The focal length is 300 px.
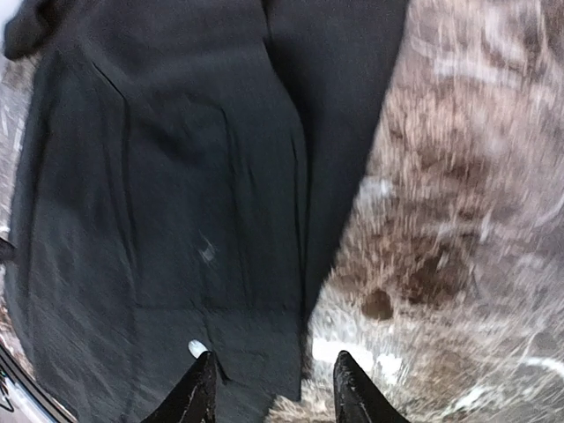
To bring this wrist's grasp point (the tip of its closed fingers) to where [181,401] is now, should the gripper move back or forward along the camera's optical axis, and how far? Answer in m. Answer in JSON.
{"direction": "back", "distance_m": 0.031}

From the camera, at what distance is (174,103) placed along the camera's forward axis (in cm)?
16.4

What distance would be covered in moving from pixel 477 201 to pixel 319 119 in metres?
0.08

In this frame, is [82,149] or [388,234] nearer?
[388,234]

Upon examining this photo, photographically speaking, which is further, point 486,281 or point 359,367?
point 486,281

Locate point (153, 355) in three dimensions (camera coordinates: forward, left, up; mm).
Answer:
(179, 82, -98)

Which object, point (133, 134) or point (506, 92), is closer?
point (506, 92)

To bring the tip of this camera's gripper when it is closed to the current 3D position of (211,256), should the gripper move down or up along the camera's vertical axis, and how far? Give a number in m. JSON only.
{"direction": "up", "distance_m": 0.028}

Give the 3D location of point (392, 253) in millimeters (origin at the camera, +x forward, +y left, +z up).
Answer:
(131, -54, -19)

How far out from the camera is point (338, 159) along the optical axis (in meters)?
0.14

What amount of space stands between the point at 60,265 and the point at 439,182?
287 mm

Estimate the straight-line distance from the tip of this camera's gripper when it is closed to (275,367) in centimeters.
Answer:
6.0

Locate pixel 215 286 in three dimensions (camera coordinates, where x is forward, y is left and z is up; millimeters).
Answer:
(157, 32, -40)

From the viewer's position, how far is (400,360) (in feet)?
0.42

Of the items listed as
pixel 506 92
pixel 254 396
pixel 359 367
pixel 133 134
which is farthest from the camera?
pixel 133 134

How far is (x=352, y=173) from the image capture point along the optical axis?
0.440 ft

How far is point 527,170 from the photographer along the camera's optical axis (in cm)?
10.6

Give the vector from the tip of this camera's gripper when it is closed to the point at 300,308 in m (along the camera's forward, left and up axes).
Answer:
(0.044, -0.012, 0.006)

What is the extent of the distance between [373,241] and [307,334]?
5.8 cm

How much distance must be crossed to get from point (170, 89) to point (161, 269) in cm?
10.9

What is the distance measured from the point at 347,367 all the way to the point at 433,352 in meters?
0.07

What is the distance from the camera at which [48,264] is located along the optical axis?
22.6cm

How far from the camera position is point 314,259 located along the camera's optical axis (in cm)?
13.8

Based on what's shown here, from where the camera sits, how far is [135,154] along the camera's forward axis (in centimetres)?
18.0

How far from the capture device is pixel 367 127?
0.432ft

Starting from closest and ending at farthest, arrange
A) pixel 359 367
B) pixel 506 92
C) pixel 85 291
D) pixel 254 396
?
pixel 359 367 → pixel 506 92 → pixel 254 396 → pixel 85 291

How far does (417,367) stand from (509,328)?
0.168ft
